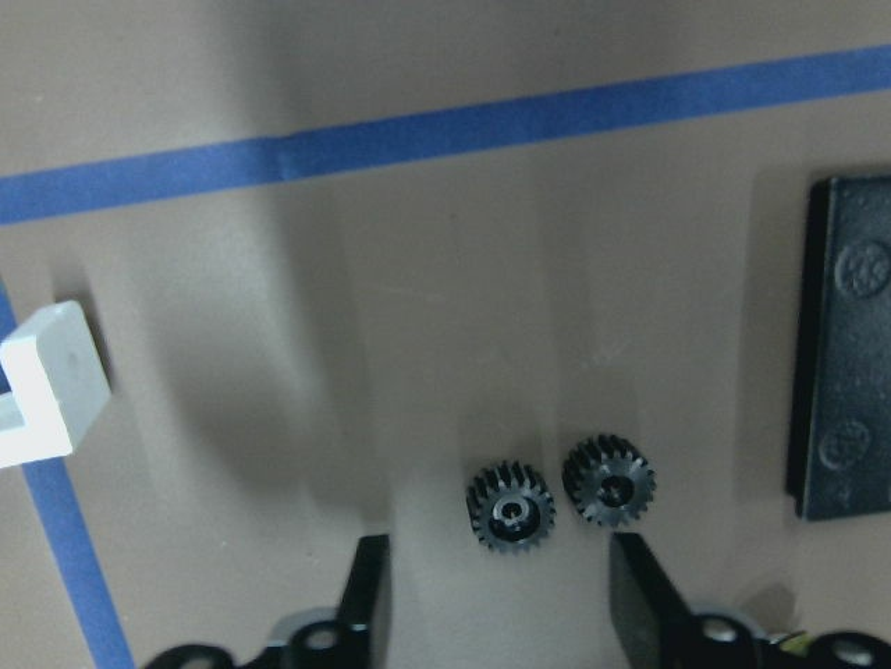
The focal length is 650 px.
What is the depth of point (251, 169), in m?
0.143
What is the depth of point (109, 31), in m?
0.133
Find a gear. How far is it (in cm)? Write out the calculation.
Pixel: (508, 498)
Edges: (500, 464), (521, 548)
Size in the image = √((521 − 500)² + (548 − 464)²) = 87 px
Physical size ≈ 2.2 cm
Distance from the camera = focal length × physical size ÷ size in the image = 650 × 2.2 ÷ 87 = 16.4 cm
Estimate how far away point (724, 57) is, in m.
0.148
